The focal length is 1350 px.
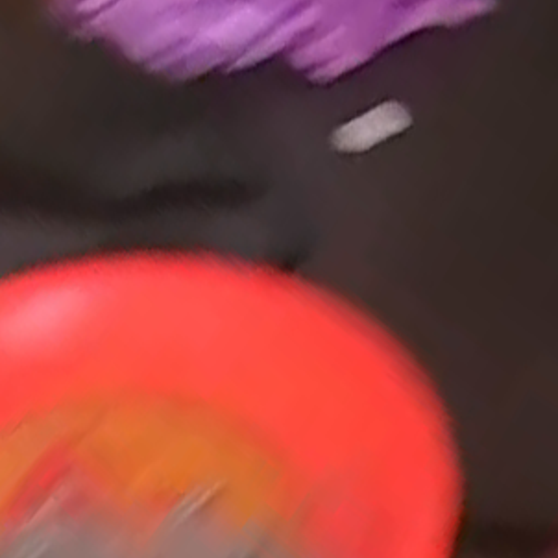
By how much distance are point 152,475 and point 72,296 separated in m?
0.076

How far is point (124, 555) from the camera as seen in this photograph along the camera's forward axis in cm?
43.9

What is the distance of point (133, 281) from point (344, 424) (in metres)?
0.095

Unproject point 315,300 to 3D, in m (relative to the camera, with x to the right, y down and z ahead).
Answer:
(0.013, 0.008, 0.489)

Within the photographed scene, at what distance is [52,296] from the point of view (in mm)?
490

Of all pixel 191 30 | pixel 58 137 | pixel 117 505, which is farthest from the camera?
pixel 191 30

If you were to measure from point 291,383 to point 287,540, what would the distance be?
0.057m

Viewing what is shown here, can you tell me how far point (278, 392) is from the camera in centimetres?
46.7

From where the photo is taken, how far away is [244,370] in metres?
0.470

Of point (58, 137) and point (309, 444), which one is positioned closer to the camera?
point (309, 444)

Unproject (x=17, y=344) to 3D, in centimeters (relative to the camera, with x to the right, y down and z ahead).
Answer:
(-9.2, 2.3, 47.5)

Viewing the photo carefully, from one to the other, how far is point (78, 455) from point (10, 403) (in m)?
0.031

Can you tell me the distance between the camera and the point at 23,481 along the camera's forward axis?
0.449 m

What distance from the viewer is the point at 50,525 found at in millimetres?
442

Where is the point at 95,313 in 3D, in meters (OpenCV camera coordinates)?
(-0.066, 0.012, 0.483)

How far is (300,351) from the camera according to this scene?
47.5cm

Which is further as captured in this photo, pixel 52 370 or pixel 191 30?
pixel 191 30

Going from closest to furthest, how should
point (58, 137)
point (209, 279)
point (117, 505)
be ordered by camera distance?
point (117, 505)
point (209, 279)
point (58, 137)

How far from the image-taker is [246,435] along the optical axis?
0.459 meters

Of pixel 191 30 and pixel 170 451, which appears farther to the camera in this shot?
pixel 191 30

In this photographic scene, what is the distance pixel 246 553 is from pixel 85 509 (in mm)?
55

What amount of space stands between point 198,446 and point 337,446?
0.047 m

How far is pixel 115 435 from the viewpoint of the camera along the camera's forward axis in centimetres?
45.9
